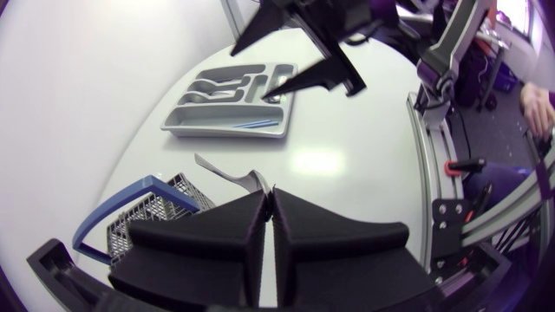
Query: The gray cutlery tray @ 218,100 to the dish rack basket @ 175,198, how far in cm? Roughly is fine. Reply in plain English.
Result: About 41 cm.
